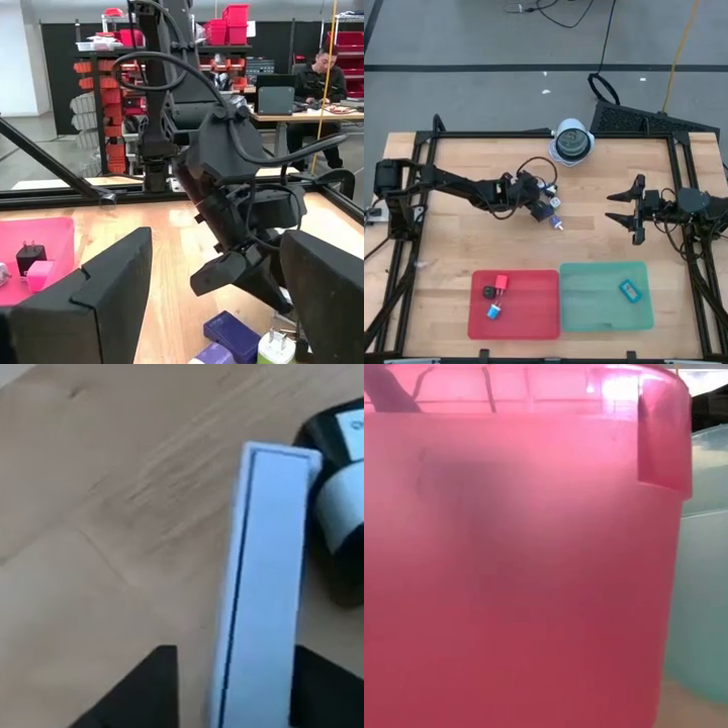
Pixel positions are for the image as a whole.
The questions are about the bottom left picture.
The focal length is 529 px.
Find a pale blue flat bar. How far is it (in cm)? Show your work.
Pixel: (259, 582)
Edges: (221, 596), (298, 602)
Size in pixels = √((298 - 221)² + (602 - 596)²) = 77 px
Physical size ≈ 1.4 cm
Distance = focal length · physical size / size in pixels = 529 · 1.4 / 77 = 9.6 cm
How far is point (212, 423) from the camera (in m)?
0.154
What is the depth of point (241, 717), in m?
0.089
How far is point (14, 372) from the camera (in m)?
0.162
